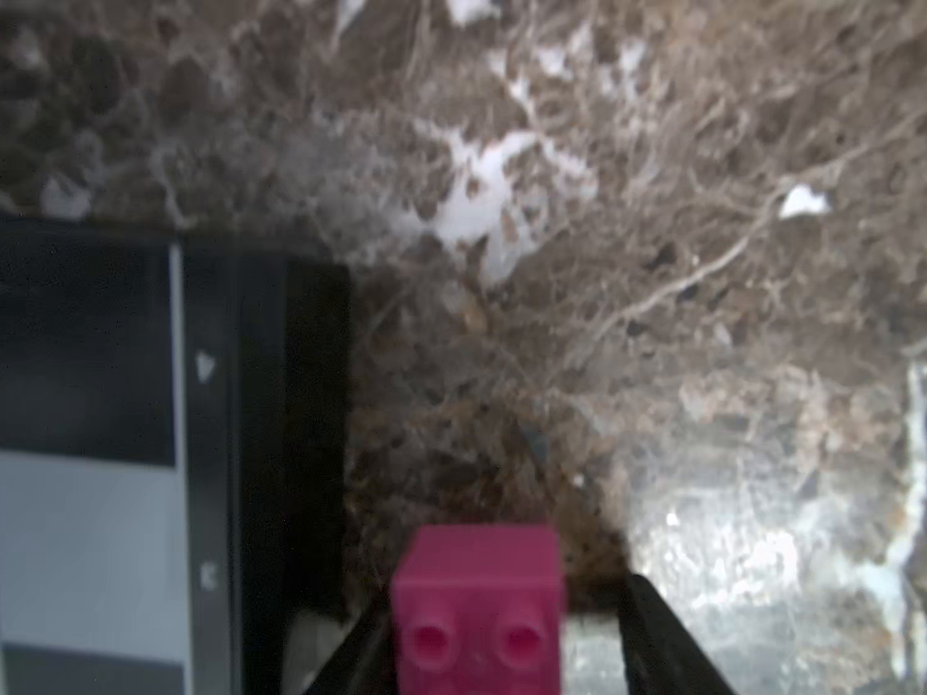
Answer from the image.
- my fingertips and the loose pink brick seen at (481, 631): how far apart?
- I estimate 1.8 centimeters.
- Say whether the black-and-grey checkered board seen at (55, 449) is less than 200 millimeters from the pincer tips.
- Yep.
